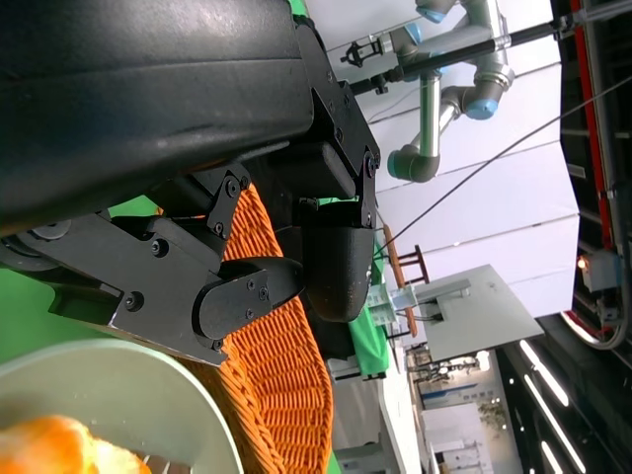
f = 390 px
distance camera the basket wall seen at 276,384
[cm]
~42.9 cm
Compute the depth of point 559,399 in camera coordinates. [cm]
~479.8 cm
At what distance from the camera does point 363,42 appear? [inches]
~50.6 in
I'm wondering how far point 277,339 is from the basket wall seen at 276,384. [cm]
~5.1 cm
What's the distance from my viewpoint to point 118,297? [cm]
~8.1 cm
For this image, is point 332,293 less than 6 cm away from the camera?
no
